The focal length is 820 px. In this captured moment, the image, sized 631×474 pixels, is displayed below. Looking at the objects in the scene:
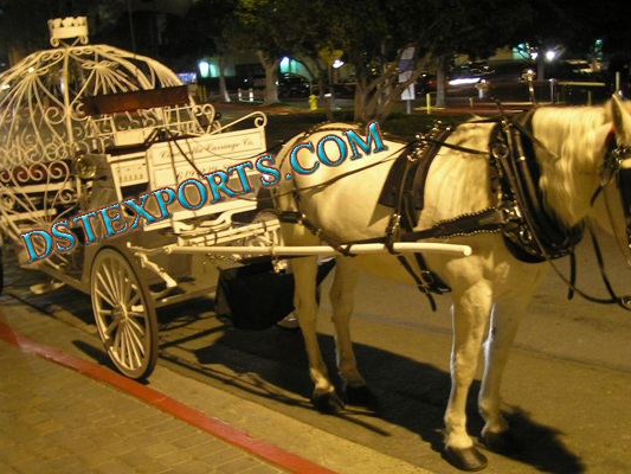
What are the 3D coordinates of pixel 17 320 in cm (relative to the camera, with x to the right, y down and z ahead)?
(-301, 84, 831)

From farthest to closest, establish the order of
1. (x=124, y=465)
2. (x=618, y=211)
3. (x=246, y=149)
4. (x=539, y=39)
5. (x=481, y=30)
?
(x=539, y=39), (x=481, y=30), (x=246, y=149), (x=124, y=465), (x=618, y=211)

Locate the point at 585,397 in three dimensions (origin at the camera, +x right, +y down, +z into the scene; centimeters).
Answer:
(183, 109, 552)

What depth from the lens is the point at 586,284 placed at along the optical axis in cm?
830

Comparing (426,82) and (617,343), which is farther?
(426,82)

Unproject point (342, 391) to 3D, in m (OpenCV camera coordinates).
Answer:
(0.20, 1.12, 5.92)

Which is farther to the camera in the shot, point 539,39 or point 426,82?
point 426,82

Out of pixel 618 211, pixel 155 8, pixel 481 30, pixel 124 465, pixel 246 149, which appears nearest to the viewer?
pixel 618 211

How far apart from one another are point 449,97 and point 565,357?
110 feet

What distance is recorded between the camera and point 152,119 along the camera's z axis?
925 centimetres

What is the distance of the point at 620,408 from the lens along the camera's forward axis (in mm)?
5312

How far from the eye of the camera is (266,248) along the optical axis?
223 inches

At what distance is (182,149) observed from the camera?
6.83 meters

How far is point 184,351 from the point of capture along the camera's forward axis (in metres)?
7.17

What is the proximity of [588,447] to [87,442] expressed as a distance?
3.11m

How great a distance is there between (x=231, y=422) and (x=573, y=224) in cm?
268

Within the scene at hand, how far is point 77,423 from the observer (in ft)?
18.2

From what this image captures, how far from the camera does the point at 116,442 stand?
17.1ft

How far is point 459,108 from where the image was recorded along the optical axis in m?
31.3

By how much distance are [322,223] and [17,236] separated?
3750 mm

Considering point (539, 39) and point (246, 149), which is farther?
point (539, 39)

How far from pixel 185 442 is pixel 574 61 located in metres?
42.9

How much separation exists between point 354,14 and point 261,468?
15865mm
